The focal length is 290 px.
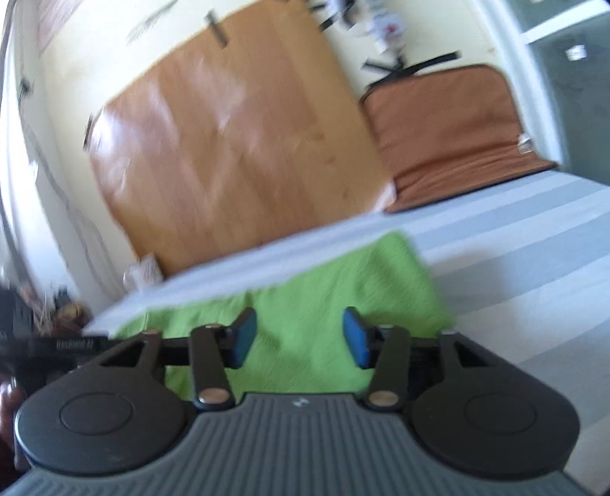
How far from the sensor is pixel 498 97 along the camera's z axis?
44.6 centimetres

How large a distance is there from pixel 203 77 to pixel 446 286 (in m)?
0.648

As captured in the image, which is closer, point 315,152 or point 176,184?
point 315,152

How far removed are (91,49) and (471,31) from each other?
1093 mm

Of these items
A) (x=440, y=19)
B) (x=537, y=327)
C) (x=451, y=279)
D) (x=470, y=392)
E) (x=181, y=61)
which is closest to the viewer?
(x=470, y=392)

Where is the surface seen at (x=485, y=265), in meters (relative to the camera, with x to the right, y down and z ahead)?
(0.157, 0.015, 0.213)

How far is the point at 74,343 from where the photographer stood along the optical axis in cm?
16.3

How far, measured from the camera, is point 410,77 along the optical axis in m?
0.479

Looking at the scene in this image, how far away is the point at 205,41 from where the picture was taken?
1.703 ft

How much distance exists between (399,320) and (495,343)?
0.224ft

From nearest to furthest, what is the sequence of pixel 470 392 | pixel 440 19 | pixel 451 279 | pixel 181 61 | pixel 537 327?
1. pixel 470 392
2. pixel 537 327
3. pixel 451 279
4. pixel 440 19
5. pixel 181 61

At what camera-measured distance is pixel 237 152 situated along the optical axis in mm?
601

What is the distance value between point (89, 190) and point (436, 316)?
986 millimetres

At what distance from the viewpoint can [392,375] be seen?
0.213 feet

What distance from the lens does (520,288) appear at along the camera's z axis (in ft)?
0.546

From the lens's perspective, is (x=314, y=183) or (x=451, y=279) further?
(x=314, y=183)

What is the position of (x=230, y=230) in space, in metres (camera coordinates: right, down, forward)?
(-0.179, -0.042, 0.668)

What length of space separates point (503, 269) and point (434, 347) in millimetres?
168

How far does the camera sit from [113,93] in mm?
605

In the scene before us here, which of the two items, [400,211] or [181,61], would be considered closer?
[400,211]

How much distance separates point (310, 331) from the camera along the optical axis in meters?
0.200

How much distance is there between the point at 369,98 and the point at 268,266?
38.2cm

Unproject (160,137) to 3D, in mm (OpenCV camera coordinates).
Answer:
(-362, -276, 614)
